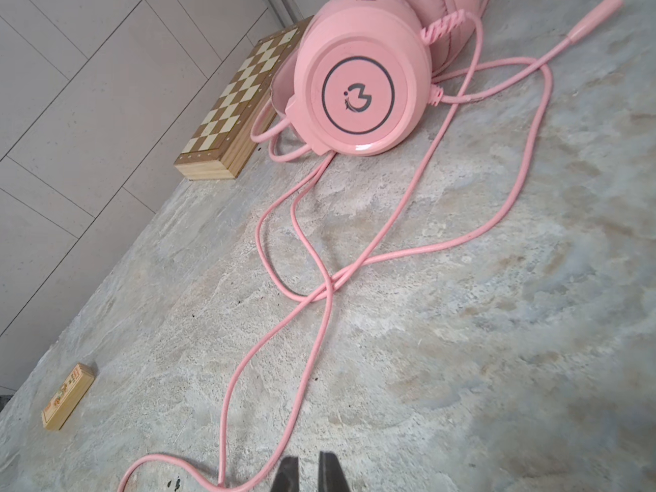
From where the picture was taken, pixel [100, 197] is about 0.503 meters away.
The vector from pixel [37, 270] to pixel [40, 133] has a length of 0.179 meters.
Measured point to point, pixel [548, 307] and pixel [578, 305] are 0.012 meters apart.
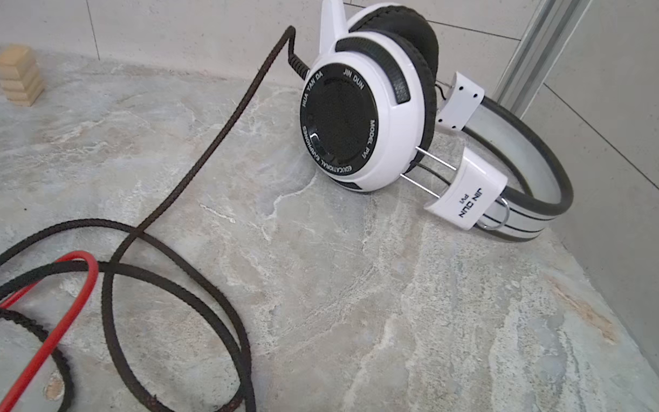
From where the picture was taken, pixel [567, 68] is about 0.415 meters away.
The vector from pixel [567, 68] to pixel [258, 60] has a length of 0.331 meters.
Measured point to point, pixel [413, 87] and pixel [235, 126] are 0.159 meters apart.
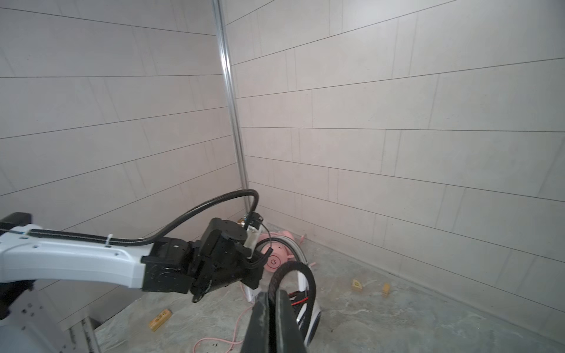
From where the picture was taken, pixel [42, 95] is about 0.502 meters away.
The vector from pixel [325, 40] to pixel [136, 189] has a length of 0.764 meters.
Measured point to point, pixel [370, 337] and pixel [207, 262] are 0.480 meters apart.
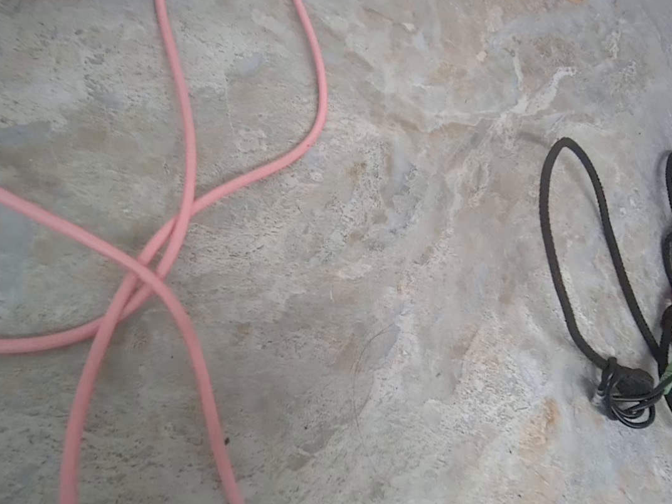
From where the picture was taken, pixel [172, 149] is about 0.176 meters away.
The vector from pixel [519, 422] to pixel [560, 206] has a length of 0.134 meters.
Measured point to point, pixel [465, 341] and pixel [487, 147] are 0.114 meters apart.
